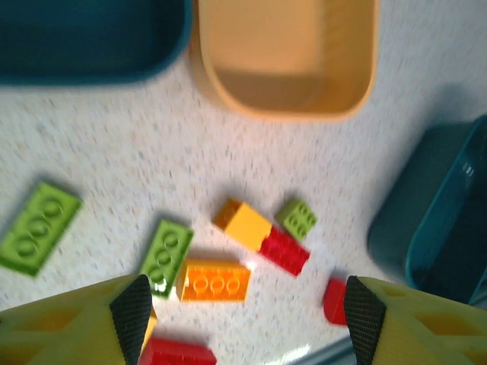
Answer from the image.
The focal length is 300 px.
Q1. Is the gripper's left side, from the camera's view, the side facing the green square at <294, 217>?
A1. no

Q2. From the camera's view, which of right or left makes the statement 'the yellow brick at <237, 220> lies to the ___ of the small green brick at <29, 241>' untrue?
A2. left

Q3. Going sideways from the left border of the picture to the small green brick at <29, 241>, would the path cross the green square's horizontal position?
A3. no

